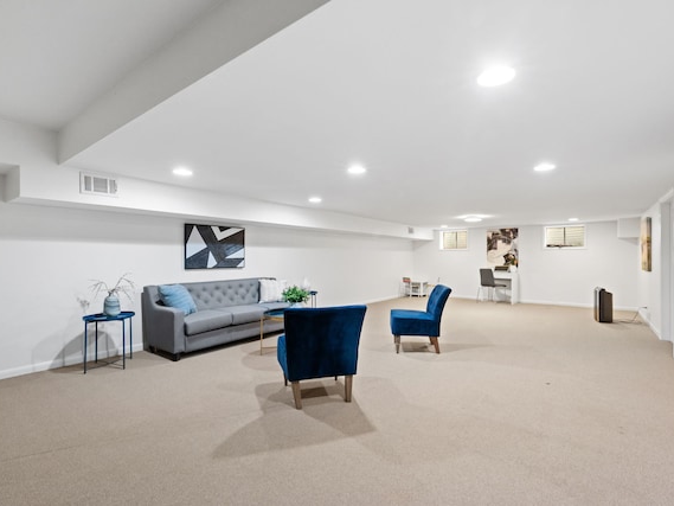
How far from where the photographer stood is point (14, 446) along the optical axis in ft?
8.22

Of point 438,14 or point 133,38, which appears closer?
point 438,14

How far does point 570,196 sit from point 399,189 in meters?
2.64

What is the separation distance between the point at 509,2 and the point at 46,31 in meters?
2.25

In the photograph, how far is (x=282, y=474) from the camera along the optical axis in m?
2.15

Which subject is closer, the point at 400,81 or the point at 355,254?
the point at 400,81

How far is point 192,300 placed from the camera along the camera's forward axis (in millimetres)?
5247

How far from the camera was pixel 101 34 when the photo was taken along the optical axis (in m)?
1.92

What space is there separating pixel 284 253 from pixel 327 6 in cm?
607

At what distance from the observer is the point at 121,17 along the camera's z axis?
1767 mm

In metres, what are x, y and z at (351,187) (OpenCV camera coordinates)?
(0.19, -0.87, 4.79)

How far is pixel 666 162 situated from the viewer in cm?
342

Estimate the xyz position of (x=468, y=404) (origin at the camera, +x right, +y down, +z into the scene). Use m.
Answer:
(1.15, 1.32, 3.10)

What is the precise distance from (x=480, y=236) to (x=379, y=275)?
129 inches

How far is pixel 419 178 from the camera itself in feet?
13.8

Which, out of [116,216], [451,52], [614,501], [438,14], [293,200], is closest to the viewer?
[438,14]

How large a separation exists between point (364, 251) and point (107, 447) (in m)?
7.61

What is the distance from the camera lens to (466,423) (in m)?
2.75

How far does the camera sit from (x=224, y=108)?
2.26 meters

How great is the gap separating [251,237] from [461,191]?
3.68 metres

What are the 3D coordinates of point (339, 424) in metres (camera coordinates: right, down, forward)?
(0.02, 1.33, 2.77)

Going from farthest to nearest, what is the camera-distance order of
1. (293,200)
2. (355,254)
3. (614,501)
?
(355,254), (293,200), (614,501)

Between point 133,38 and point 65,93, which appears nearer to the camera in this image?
point 133,38
